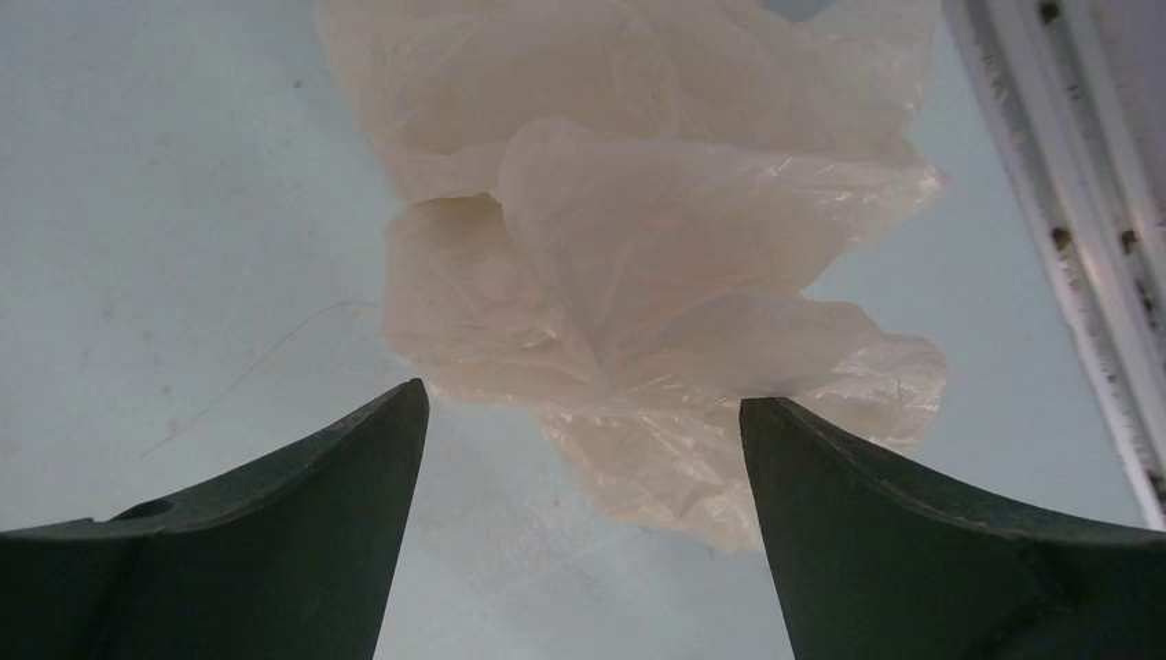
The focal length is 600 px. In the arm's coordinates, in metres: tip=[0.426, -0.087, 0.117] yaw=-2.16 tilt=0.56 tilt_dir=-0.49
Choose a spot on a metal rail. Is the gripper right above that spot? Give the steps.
Metal rail: at (1059, 206)
Spot straight below the gripper: (582, 394)
Error right in the picture ~ 0.184 m
Error up in the picture ~ 0.034 m
Picture right, in the arm's axes = (cos(yaw), sin(yaw)) = (cos(-2.16), sin(-2.16)) = (-0.556, -0.831)
Picture up, in the arm's axes = (-sin(yaw), cos(yaw)) = (0.831, -0.556)
Move = error right * picture right + error up * picture up = 0.184 * (-0.556, -0.831) + 0.034 * (0.831, -0.556) = (-0.074, -0.172) m
Goal = tip + move = (0.426, -0.087) + (-0.074, -0.172) = (0.352, -0.259) m
Length of the move = sqrt((-0.074)**2 + (-0.172)**2) = 0.187 m
Lined up (within 0.02 m)? 0.187 >= 0.02, so no
